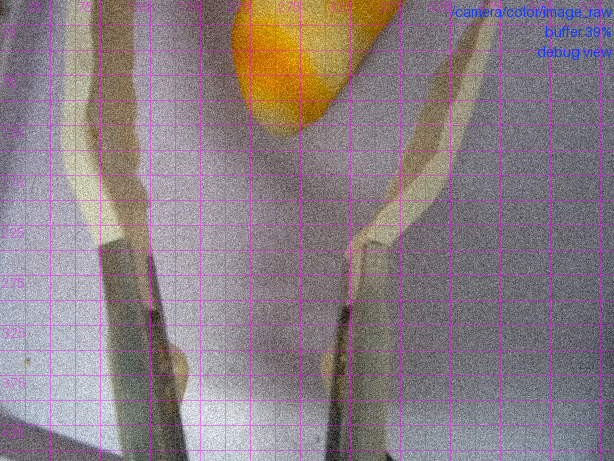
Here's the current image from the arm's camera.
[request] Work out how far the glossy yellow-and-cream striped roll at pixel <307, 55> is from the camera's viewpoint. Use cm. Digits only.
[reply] 10.0
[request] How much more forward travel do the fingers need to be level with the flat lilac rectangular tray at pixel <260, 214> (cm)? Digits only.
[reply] 6.2
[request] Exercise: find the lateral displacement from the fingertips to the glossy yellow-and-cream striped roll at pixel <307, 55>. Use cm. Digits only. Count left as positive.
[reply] -1.5
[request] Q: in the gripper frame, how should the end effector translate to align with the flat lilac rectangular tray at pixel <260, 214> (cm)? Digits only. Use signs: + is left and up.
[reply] (+0.0, +4.5)
